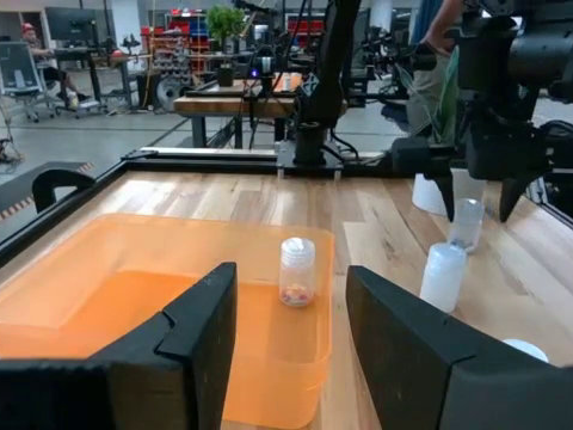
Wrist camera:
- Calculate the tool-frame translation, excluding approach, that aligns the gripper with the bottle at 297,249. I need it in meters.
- Right 0.023m / down 0.096m.
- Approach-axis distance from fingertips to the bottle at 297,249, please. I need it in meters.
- 0.237m.
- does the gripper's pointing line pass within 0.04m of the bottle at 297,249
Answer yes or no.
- No.
